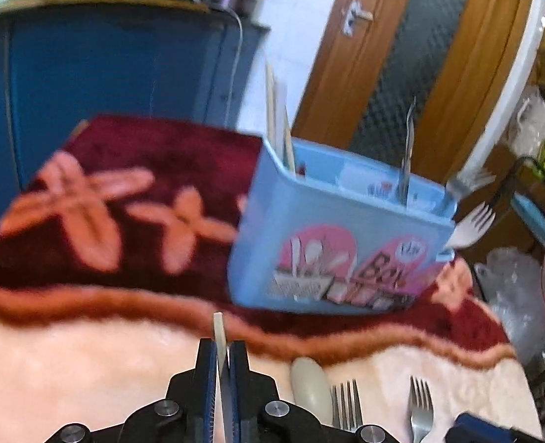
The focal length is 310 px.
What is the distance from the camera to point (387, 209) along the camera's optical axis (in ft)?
0.57

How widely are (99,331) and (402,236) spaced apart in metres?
0.20

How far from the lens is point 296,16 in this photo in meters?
1.23

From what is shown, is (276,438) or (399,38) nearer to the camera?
(276,438)

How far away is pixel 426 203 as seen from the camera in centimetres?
26.9

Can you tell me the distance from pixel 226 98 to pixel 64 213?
1.26m

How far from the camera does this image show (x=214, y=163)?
14.18 inches

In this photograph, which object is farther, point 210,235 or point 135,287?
point 210,235

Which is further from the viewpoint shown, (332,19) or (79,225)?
(332,19)

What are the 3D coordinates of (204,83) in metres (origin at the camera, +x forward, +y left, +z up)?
(1.086, 0.244, 0.544)

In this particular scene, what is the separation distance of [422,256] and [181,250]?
19.0cm

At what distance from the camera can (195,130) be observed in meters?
0.42

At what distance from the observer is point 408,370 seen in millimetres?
213

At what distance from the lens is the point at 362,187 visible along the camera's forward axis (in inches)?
9.46

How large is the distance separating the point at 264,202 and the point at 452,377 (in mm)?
233

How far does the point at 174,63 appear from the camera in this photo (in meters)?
0.84

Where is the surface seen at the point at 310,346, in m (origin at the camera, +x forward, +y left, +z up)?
(0.202, -0.029, -0.087)

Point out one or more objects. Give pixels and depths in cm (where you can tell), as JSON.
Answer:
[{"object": "blue utensil box", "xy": [335, 242], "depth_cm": 18.7}, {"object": "thin white utensil", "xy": [227, 425]}, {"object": "wooden door", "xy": [419, 44], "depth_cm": 108.5}]
